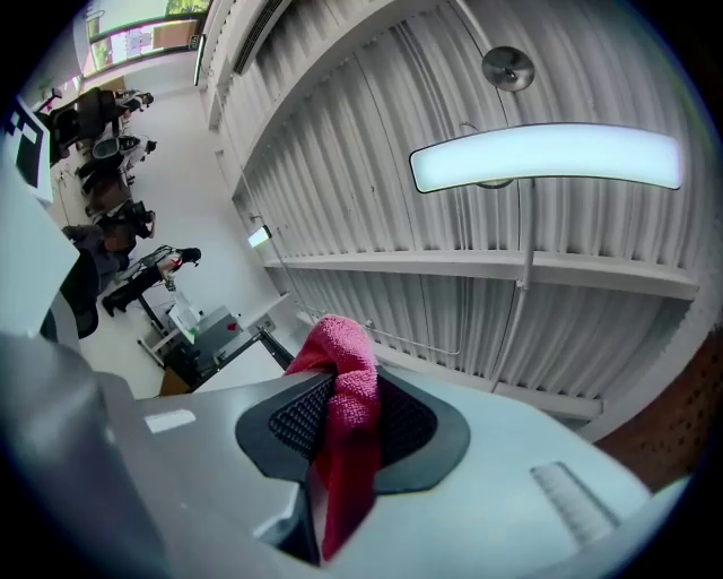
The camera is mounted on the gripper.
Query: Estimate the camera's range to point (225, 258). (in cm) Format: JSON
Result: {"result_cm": 315.8}
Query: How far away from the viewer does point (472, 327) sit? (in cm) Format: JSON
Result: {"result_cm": 135.0}
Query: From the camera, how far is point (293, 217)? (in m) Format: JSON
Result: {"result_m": 2.256}
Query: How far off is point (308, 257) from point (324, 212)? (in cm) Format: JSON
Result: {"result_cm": 87.9}
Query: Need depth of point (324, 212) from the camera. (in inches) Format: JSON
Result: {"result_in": 71.1}
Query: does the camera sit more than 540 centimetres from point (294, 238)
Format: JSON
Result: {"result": false}
